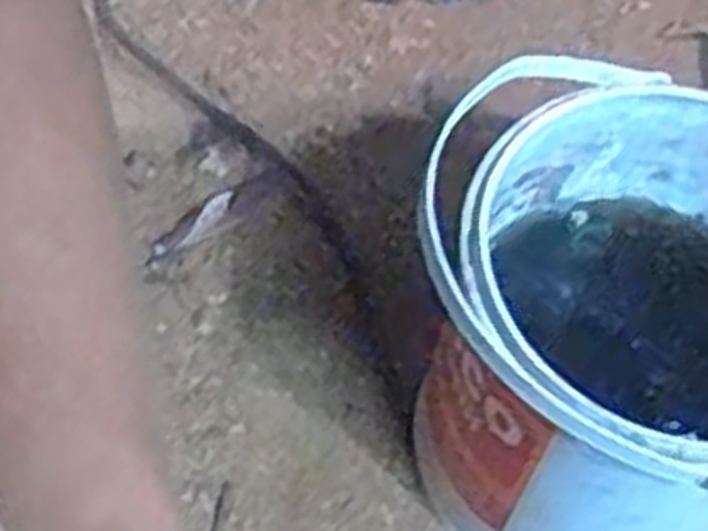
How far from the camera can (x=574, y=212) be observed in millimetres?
646

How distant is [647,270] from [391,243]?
16.3 centimetres

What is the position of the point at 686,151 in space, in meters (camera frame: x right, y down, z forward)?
(0.156, -0.053, 0.610)

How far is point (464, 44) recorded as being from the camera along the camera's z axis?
0.782 m

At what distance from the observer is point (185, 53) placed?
82.5 centimetres

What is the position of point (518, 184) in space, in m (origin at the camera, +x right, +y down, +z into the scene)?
(0.077, -0.038, 0.609)

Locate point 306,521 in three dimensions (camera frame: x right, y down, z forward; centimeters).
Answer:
(-2.4, 12.9, 66.0)

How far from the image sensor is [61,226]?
0.355 metres

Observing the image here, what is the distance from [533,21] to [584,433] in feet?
1.175

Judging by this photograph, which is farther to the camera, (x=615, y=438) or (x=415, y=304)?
(x=415, y=304)

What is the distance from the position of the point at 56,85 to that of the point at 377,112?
16.42 inches

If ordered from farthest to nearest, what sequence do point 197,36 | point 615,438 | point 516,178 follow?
point 197,36 > point 516,178 > point 615,438

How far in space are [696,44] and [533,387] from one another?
337 millimetres

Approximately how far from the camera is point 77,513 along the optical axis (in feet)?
1.014

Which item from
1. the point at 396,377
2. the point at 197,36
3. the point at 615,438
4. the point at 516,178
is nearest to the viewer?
the point at 615,438

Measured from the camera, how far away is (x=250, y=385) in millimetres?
702

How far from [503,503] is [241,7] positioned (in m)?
0.394

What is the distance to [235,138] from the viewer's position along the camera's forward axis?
0.783m

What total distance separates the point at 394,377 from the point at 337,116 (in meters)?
0.171

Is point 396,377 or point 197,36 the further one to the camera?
point 197,36

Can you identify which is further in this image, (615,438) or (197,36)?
(197,36)

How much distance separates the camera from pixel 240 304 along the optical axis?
0.727m

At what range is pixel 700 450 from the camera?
0.484 m
